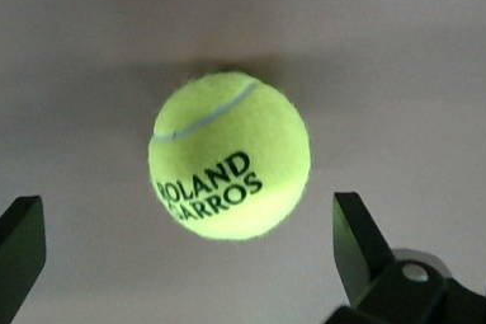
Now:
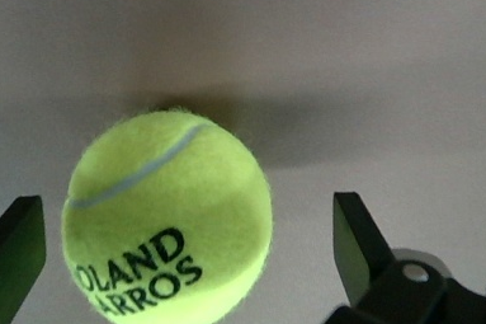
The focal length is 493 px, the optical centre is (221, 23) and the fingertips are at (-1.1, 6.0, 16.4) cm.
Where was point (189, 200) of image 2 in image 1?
[253, 132]
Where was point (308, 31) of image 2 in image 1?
[334, 6]
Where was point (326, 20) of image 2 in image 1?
out of view
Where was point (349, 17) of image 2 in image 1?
out of view
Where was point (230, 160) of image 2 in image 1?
[280, 107]
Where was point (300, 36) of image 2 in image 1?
[327, 11]
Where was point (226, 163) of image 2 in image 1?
[278, 108]
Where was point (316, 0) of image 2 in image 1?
out of view
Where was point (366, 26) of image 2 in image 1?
[379, 1]
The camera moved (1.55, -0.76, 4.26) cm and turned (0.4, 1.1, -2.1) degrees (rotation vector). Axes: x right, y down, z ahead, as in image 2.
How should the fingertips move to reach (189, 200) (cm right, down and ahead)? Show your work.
Match in image 1: (253, 132)
Lens distortion: small
With the camera's turn undone = (253, 132) rotated by (-0.4, -1.1, 2.1) degrees = (239, 136)
Parallax in y = 136 - 200 = -64 px
Pixels from centre = 136 - 23 = 113 px
Depth = (focal length * move down - pixels from centre * move ahead) / parallax = (493 * (-0.76) - 113 * 4.26) / (-64) = (-374.68 - 481.38) / (-64) = -856.06 / (-64) = 13.4 cm
Right of the camera = (x - centre x) * depth / focal length = (189 - 221) * 13.4 / 493 = -0.9 cm
Down from the camera = (y - centre y) * depth / focal length = (200 - 23) * 13.4 / 493 = 4.8 cm
Offset = (right, down, depth) - fingertips = (-0.9, 4.8, 13.4) - (-1.1, 6.0, 16.4) = (0.2, -1.2, -3.0) cm
Would closing now pinch that exact spot? maybe
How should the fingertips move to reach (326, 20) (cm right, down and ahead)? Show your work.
Match in image 1: out of view, so can't triangulate
Depth by eye: about 16.6 cm
Right of the camera = (x - centre x) * depth / focal length = (326 - 221) * 16.6 / 493 = 3.5 cm
Down from the camera = (y - centre y) * depth / focal length = (20 - 23) * 16.6 / 493 = -0.1 cm
Offset = (right, down, depth) - fingertips = (3.5, -0.1, 16.6) - (-1.1, 6.0, 16.4) = (4.6, -6.1, 0.2) cm
Would closing now pinch that exact spot? no
